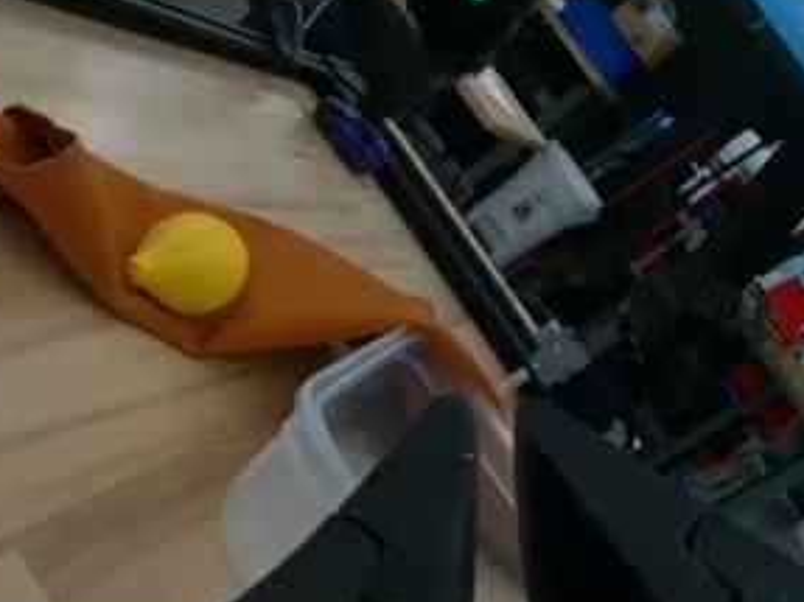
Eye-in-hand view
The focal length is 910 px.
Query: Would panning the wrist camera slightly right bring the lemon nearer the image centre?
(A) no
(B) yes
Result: (A)
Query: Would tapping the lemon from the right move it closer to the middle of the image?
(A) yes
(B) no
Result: (B)
